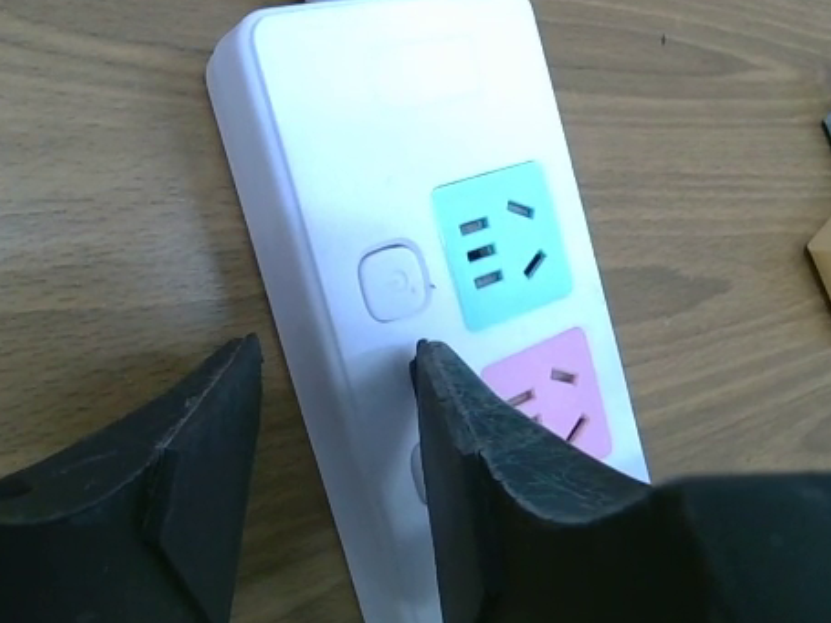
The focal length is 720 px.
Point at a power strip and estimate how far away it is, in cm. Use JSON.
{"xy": [389, 123], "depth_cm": 15.3}
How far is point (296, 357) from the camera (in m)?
0.157
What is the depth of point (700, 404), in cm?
24.0
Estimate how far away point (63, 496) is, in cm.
7.1
